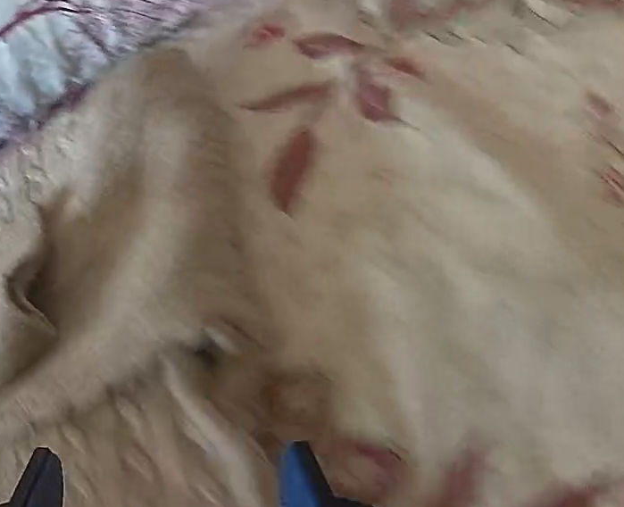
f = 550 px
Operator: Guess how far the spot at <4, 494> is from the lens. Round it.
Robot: 17 centimeters
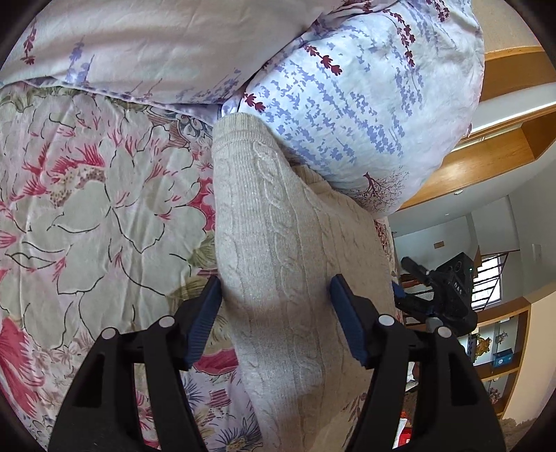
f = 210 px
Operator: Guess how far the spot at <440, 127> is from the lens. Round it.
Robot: 20 centimeters
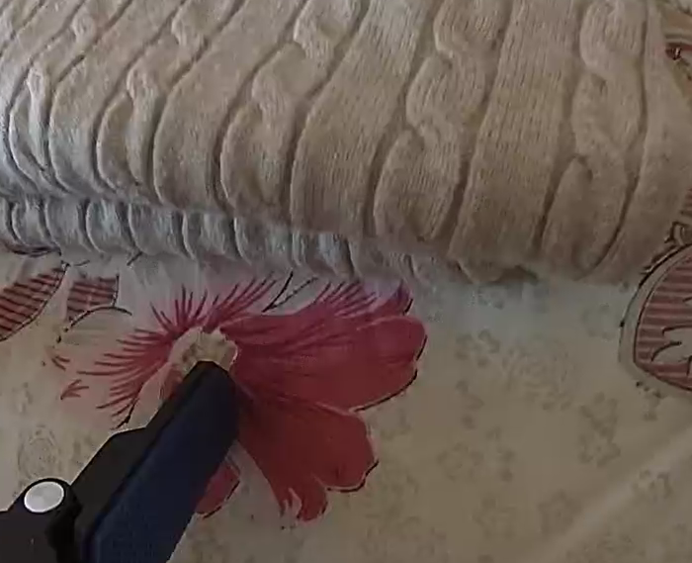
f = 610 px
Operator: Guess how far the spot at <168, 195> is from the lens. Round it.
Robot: 11 centimeters
